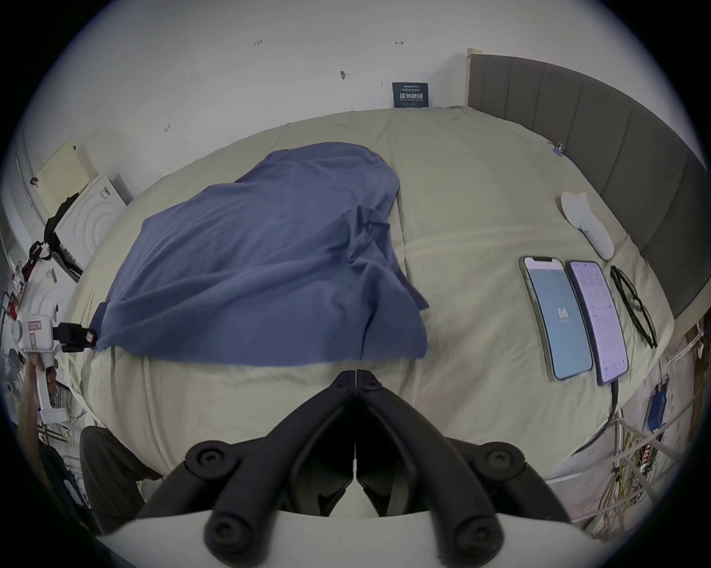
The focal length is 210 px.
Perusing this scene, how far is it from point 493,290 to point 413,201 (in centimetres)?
15.5

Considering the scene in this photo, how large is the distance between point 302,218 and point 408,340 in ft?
0.671

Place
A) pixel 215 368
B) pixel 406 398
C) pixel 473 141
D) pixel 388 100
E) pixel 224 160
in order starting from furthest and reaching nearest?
pixel 388 100, pixel 224 160, pixel 473 141, pixel 215 368, pixel 406 398

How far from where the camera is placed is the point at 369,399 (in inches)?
3.07

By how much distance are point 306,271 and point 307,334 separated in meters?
0.065

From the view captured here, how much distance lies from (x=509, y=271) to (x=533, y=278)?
3.1 cm

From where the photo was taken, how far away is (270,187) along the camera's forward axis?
0.317 m

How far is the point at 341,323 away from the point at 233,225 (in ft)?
0.813

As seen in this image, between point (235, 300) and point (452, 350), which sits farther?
point (235, 300)

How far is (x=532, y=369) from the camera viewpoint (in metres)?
0.135

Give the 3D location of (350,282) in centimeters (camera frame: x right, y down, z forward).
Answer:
(-0.5, -0.2, 19.4)

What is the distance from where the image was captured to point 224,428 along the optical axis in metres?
0.138

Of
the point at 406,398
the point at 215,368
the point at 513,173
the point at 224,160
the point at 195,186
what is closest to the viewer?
the point at 406,398

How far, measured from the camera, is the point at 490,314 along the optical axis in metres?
0.170

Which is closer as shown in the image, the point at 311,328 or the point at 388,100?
the point at 311,328

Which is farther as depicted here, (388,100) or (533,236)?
(388,100)

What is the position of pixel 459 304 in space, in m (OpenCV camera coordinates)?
(0.096, 0.019, 0.180)

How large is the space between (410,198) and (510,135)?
1.519 ft

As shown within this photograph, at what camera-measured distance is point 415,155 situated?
0.337 m

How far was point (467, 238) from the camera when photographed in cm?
22.0

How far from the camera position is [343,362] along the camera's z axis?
162 mm

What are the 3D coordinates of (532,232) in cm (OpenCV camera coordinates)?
(23.9, -7.0, 21.3)

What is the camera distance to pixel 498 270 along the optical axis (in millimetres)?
193
